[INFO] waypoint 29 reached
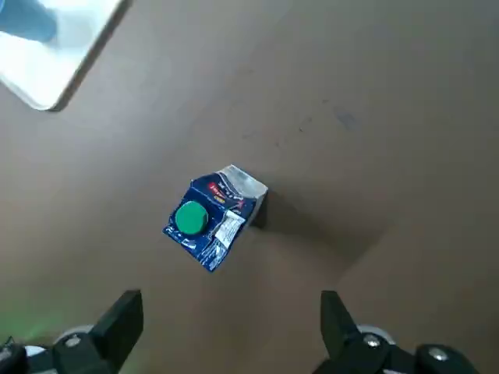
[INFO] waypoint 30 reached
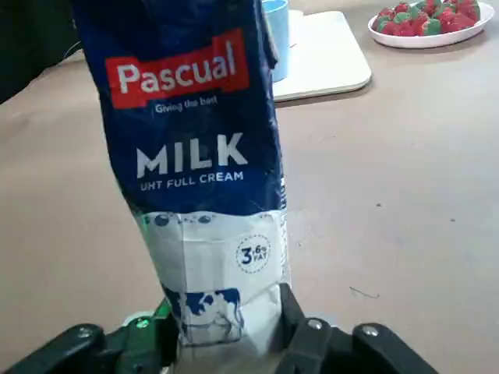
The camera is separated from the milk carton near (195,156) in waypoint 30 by 8.7 cm.
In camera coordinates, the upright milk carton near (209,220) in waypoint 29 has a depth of 31.2 cm.
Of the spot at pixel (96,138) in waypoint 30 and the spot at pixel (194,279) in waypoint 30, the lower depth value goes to the spot at pixel (194,279) in waypoint 30.
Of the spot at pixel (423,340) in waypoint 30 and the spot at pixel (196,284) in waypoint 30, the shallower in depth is the spot at pixel (196,284) in waypoint 30.
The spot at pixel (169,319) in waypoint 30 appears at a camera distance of 11.9 cm.
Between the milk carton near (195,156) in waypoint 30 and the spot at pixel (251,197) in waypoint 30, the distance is 2.0 cm.
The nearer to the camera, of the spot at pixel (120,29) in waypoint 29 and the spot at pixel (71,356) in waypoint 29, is the spot at pixel (71,356) in waypoint 29.
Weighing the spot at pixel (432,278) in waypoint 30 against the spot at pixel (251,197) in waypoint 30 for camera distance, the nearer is the spot at pixel (251,197) in waypoint 30.
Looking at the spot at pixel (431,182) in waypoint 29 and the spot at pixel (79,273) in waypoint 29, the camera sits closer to the spot at pixel (431,182) in waypoint 29.
